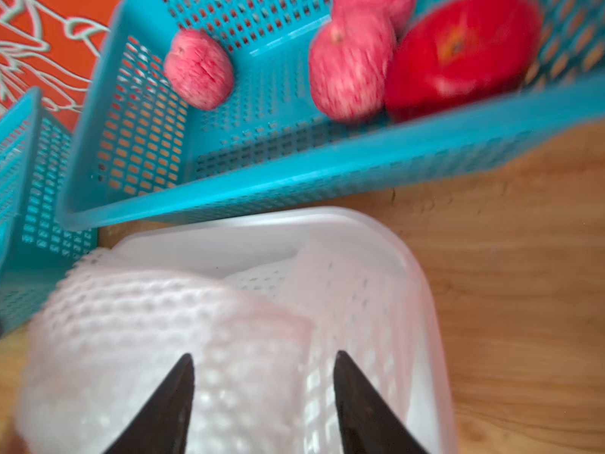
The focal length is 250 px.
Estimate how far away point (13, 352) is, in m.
0.355
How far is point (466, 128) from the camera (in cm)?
8.7
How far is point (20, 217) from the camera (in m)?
0.238
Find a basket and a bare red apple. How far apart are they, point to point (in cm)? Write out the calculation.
Basket: at (165, 161), depth ≈ 28.3 cm
Bare red apple: at (198, 68), depth ≈ 26.8 cm
Gap across the image ≈ 9.7 cm
Depth gap = 28.3 - 26.8 = 1.5 cm
Total distance = √(gap across the image² + depth gap²) = √(9.7² + 1.5²) = 9.8 cm
